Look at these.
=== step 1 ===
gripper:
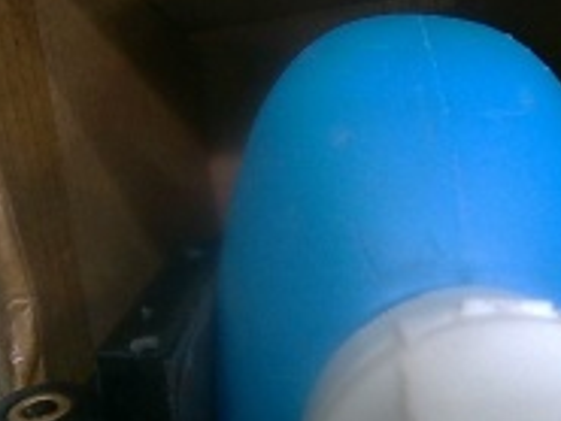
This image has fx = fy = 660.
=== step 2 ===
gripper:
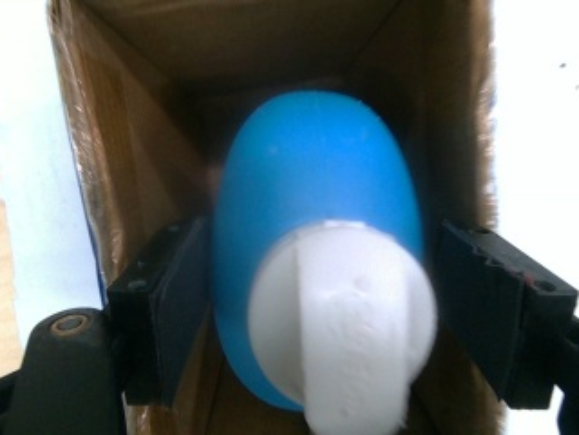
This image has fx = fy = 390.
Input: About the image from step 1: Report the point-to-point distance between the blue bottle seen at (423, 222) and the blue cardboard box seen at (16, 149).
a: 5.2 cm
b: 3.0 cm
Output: a
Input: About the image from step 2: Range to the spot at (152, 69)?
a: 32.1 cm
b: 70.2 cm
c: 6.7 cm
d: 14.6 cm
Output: d
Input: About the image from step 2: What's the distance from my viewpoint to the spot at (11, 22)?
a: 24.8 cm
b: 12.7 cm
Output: a
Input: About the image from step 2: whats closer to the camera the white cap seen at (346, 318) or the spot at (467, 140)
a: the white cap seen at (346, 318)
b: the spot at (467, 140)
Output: a
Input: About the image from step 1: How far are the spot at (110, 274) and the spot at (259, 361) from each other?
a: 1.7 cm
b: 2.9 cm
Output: b
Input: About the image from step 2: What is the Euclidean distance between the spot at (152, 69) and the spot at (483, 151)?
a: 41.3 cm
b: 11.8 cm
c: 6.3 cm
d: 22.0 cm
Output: b
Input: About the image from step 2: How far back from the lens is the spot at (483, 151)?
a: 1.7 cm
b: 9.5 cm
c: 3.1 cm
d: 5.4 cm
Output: b
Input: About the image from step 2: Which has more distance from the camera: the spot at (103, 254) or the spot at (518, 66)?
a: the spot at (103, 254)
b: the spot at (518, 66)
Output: b
